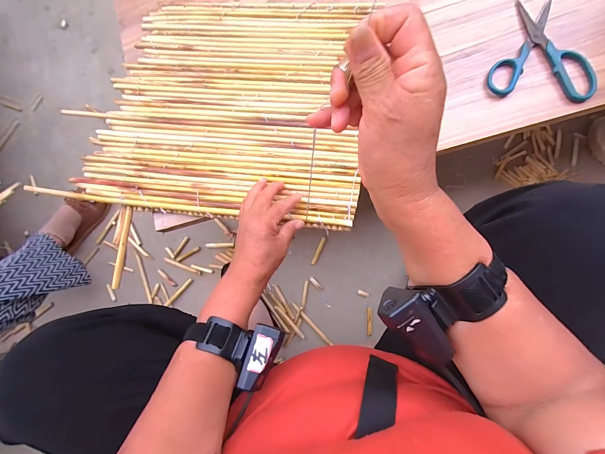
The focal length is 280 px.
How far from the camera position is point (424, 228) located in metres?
0.200

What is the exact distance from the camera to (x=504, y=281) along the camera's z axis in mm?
211

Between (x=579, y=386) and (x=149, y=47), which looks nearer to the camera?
(x=579, y=386)

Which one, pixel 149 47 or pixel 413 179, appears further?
pixel 149 47

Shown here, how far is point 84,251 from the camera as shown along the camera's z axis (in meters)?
0.759

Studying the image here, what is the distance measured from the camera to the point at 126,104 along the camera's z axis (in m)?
0.483

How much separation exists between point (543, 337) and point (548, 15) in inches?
19.75

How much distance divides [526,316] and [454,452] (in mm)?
108

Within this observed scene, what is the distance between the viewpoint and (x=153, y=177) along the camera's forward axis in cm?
46.3

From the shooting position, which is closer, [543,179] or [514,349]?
[514,349]

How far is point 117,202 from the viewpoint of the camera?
46.0 cm

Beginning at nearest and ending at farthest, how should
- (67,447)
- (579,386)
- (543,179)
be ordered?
(579,386) → (67,447) → (543,179)

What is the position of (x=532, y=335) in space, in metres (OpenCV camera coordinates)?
(0.169, 0.079, 0.201)

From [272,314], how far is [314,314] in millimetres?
106

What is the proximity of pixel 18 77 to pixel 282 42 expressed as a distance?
36.68 inches

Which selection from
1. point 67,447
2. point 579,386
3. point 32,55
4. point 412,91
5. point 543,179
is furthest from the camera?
point 32,55

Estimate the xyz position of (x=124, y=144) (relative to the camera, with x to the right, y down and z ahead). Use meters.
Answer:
(-0.295, -0.137, 0.476)

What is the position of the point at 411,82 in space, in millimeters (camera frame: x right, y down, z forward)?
(68, -90, 173)

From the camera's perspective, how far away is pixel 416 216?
0.648 feet

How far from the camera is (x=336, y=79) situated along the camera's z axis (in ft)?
0.641

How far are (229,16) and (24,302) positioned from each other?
66.3 centimetres

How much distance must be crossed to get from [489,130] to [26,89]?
121.2cm

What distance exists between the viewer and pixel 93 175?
18.87 inches
